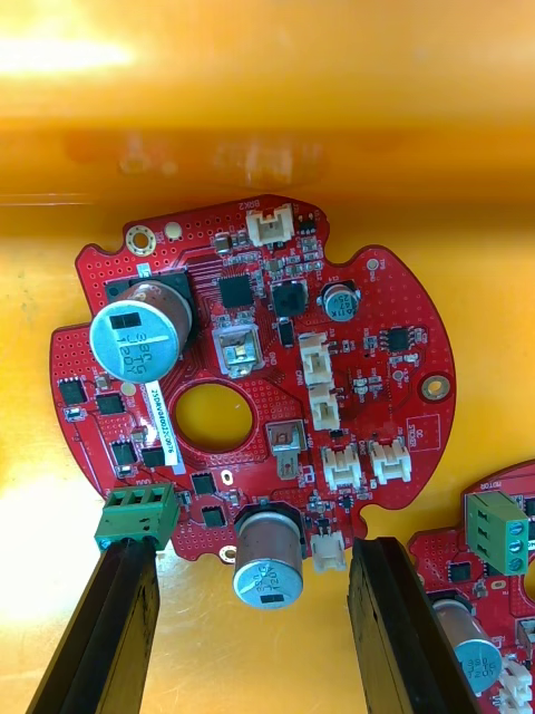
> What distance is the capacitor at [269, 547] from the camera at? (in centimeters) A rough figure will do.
10 cm
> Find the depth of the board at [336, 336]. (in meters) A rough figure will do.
0.10 m
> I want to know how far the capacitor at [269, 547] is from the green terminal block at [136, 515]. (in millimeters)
32 mm
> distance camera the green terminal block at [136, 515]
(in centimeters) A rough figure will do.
10 cm
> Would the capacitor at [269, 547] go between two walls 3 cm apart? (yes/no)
Yes
